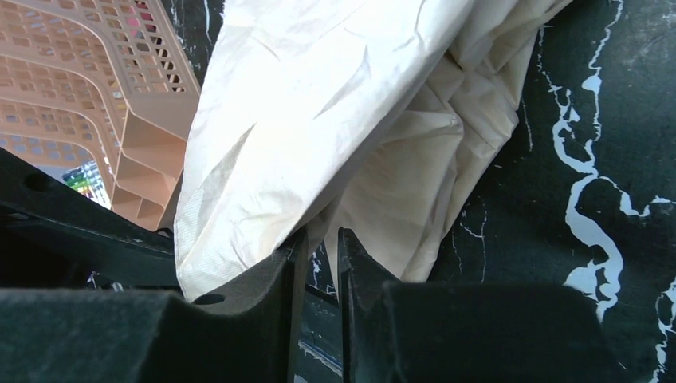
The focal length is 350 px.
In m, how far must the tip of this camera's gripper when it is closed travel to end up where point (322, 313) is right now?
0.222

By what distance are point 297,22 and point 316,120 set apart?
1.68 inches

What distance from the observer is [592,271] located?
0.171 metres

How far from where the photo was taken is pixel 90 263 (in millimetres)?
149

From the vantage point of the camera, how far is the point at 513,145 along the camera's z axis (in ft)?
0.610

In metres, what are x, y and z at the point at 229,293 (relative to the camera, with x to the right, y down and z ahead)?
(-0.025, 0.022, 0.078)

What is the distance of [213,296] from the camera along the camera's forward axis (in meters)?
0.076

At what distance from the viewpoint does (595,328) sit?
3.1 cm

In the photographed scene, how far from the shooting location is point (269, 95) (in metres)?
0.125

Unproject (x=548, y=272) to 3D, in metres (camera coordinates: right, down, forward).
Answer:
(0.114, 0.042, 0.186)

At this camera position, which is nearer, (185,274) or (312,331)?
(185,274)

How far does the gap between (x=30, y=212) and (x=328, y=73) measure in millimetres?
117

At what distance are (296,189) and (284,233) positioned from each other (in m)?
0.016

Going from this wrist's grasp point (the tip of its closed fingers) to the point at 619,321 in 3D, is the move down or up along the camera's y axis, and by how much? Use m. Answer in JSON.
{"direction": "down", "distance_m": 0.044}

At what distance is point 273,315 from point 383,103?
6.6 centimetres

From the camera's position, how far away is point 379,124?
105mm

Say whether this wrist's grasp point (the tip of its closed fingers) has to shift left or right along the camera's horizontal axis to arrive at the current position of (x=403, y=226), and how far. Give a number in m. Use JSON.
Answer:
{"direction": "right", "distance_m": 0.044}

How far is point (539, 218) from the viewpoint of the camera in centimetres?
18.4

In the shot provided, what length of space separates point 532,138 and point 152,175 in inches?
18.90

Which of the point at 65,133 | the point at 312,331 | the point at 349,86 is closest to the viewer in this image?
the point at 349,86

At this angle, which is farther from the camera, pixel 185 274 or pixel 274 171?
pixel 185 274

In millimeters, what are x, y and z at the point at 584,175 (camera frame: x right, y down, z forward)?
(119, -9, 166)

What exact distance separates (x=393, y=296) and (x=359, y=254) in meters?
0.072

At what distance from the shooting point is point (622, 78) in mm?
149

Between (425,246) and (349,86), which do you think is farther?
(425,246)

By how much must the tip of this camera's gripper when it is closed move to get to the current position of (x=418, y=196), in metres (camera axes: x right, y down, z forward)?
(0.047, -0.017, 0.020)

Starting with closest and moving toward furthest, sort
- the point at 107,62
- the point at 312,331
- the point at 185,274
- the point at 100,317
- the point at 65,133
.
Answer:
1. the point at 100,317
2. the point at 185,274
3. the point at 312,331
4. the point at 107,62
5. the point at 65,133
